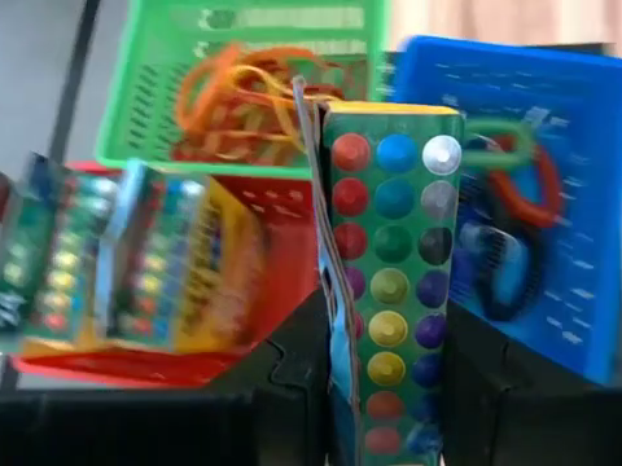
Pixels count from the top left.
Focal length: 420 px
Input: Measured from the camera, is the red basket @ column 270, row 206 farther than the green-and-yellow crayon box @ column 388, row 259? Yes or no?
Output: yes
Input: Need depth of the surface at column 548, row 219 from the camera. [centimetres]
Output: 21.9cm
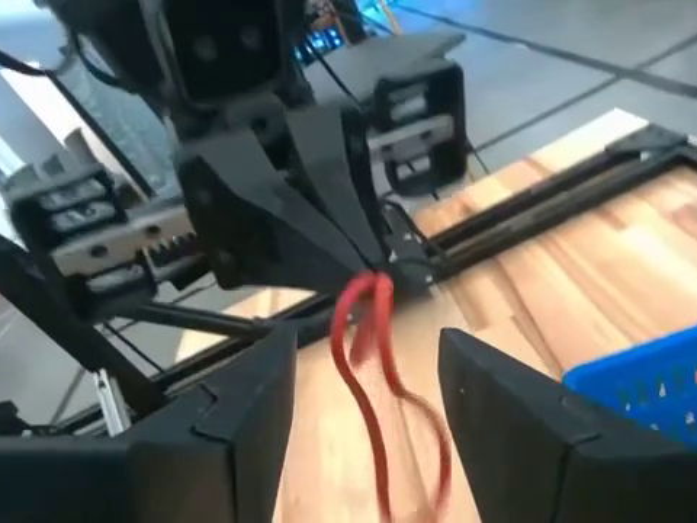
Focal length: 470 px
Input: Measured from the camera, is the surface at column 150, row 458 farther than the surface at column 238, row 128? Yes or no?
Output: no
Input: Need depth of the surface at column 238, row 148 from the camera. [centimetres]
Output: 16.1cm
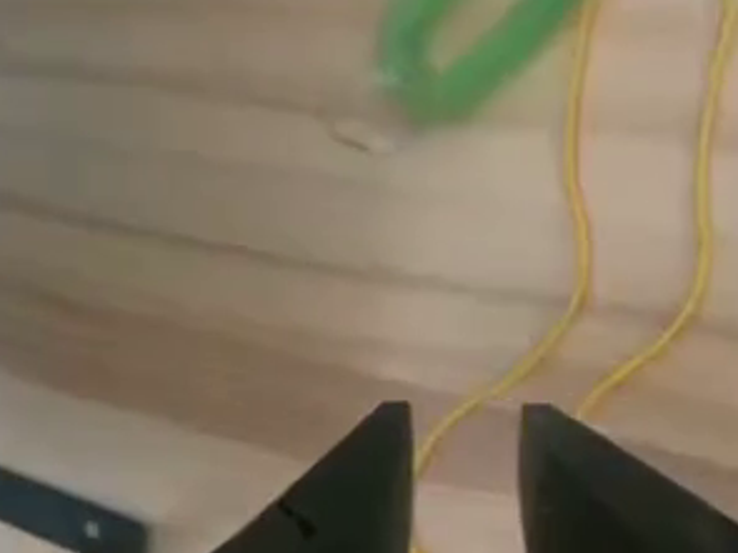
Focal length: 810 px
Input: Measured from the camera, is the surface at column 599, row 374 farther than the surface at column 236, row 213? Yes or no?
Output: no
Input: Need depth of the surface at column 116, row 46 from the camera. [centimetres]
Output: 23.1cm
